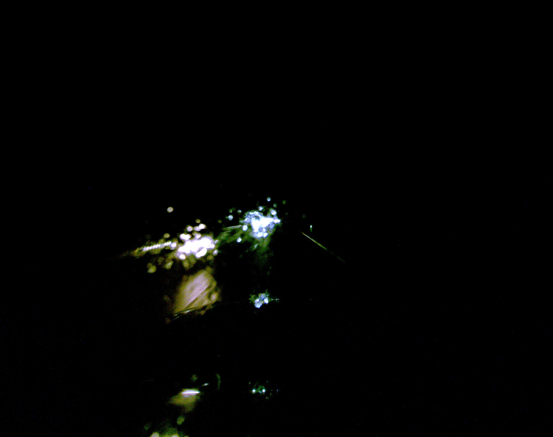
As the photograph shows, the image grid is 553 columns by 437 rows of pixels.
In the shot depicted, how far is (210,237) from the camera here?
8.48m

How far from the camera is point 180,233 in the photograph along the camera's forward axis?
803 centimetres

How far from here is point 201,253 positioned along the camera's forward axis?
8042 mm

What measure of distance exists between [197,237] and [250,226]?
85.1ft

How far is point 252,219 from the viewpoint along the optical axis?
34.1 metres

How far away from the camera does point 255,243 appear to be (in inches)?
501

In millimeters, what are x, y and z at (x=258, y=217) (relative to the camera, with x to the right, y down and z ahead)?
(-3591, -15, 34469)

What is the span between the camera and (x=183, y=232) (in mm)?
8016

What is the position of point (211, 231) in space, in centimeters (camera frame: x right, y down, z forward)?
(-299, 59, 894)

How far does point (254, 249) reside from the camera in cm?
1008

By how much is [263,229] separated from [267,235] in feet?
49.2

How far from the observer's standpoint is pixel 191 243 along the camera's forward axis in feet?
26.2

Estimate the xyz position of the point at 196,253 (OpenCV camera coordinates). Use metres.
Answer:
(-3.25, 1.37, 7.99)

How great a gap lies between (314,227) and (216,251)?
16107 millimetres

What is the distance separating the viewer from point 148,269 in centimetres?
659
